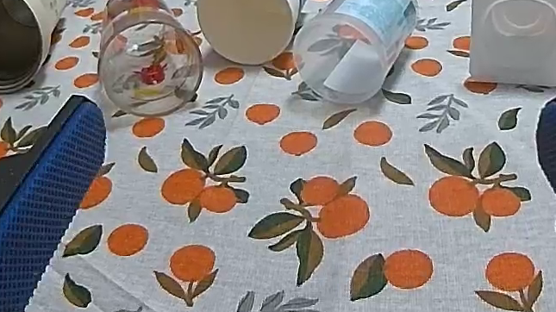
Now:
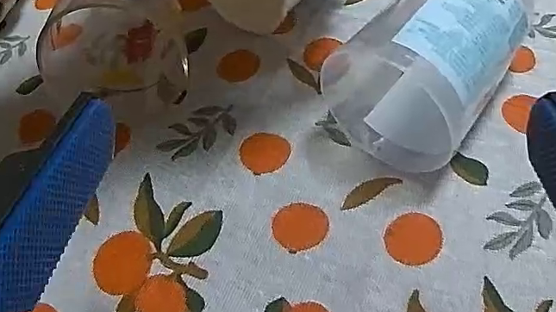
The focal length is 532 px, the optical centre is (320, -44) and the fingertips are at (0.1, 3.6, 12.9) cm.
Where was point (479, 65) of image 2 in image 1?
[387, 22]
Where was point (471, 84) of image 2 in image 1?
[384, 30]
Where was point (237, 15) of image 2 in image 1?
[230, 50]
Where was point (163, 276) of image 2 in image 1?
[215, 186]
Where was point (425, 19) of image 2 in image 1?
[350, 2]
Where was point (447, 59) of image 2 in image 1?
[366, 16]
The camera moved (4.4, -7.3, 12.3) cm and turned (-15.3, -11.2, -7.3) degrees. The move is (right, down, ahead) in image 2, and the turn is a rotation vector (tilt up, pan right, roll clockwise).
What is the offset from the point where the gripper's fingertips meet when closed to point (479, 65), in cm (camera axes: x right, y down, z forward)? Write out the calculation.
In image 1: (387, 22)
Lens distortion: small
With the camera's turn undone = (387, 22) rotated by (15.3, 11.2, 7.3) degrees = (497, -106)
Parallax in y = -106 - 65 = -171 px
Pixels from centre = -106 - (-44) = -62 px
Depth = (focal length * move down - pixels from centre * move ahead) / parallax = (532 * (-7.3) - (-62) * 12.3) / (-171) = (-3883.6 - (-762.6)) / (-171) = -3121 / (-171) = 18.3 cm
Right of the camera ~ 5.7 cm
Down from the camera ~ 3.9 cm
From the fingertips = (right, down, depth) - fingertips = (5.7, 3.9, 18.3) - (0.1, 3.6, 12.9) = (5.6, 0.3, 5.4) cm
Between the fingers? no
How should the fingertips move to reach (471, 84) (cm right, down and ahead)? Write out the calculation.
In image 1: (384, 30)
Lens distortion: small
With the camera's turn undone = (384, 30) rotated by (15.3, 11.2, 7.3) degrees = (492, -98)
Parallax in y = -98 - 84 = -182 px
Pixels from centre = -98 - (-44) = -54 px
Depth = (focal length * move down - pixels from centre * move ahead) / parallax = (532 * (-7.3) - (-54) * 12.3) / (-182) = (-3883.6 - (-664.2)) / (-182) = -3219.4 / (-182) = 17.7 cm
Right of the camera ~ 5.3 cm
Down from the camera ~ 4.5 cm
From the fingertips = (right, down, depth) - fingertips = (5.3, 4.5, 17.7) - (0.1, 3.6, 12.9) = (5.2, 0.9, 4.8) cm
Between the fingers? no
